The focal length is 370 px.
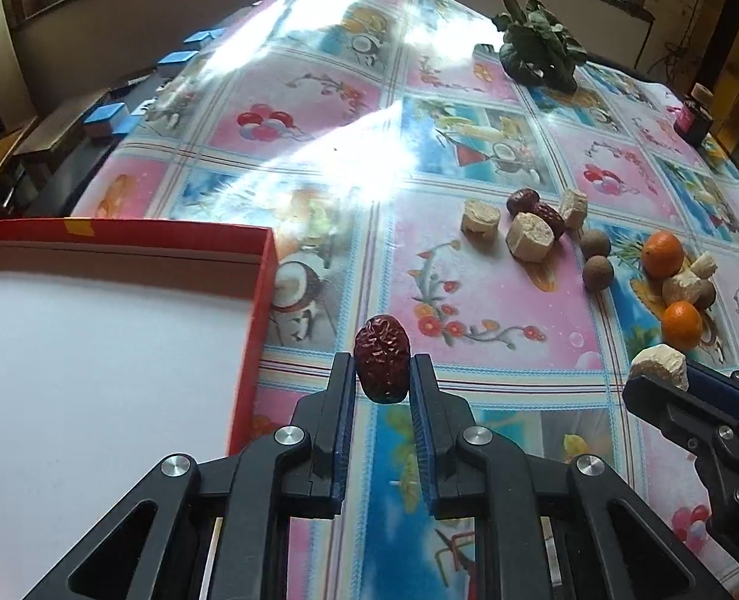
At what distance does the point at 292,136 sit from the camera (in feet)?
0.893

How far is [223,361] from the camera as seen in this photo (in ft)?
0.551

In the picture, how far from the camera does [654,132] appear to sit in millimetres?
360

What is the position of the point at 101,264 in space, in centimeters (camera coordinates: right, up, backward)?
(-16.7, 1.9, -18.9)

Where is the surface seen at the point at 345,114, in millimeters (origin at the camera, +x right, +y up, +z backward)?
(-22, 160, -294)

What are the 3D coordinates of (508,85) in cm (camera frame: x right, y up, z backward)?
(16.2, 25.0, -36.4)

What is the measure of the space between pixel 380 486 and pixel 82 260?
0.221 metres

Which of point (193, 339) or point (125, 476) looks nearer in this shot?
point (125, 476)

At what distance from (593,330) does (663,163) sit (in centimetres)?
29.5

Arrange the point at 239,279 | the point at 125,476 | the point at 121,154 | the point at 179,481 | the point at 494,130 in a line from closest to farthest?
1. the point at 179,481
2. the point at 125,476
3. the point at 239,279
4. the point at 121,154
5. the point at 494,130

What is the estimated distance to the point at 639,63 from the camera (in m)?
0.972

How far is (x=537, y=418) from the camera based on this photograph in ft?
0.548

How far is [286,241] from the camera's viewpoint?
0.219m

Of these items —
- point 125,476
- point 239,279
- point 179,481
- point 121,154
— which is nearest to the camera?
point 179,481

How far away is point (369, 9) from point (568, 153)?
289 mm

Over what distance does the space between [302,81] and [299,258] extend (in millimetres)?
187

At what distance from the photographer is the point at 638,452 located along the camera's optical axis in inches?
6.05

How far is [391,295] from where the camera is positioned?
203 mm

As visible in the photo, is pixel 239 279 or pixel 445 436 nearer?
pixel 445 436

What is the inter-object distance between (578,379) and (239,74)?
0.348m

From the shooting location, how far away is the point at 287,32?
0.303 m

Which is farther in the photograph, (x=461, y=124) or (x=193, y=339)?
(x=461, y=124)

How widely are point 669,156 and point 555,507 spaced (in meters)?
0.480
